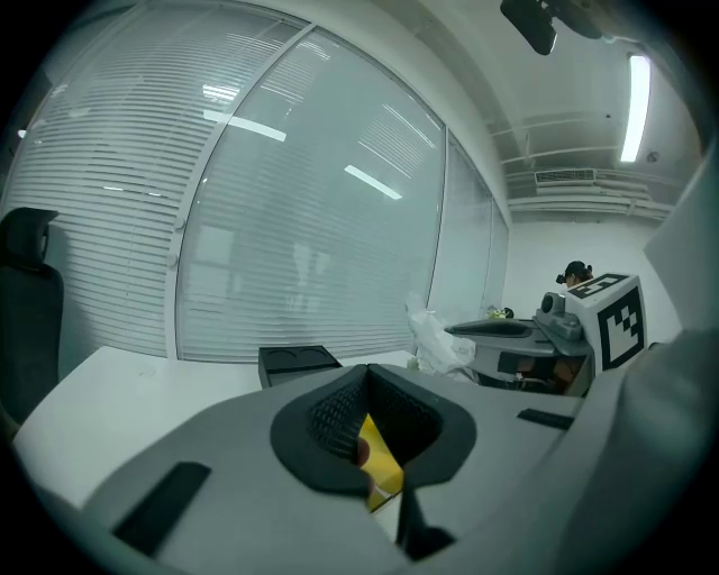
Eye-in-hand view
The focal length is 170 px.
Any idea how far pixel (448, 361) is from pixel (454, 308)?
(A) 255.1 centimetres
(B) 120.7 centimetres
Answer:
(B) 120.7 centimetres
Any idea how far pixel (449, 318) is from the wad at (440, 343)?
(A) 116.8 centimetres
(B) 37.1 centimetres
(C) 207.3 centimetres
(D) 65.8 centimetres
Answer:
(A) 116.8 centimetres
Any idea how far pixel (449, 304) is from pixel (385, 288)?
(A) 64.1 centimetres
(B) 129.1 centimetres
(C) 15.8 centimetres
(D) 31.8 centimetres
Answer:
(A) 64.1 centimetres
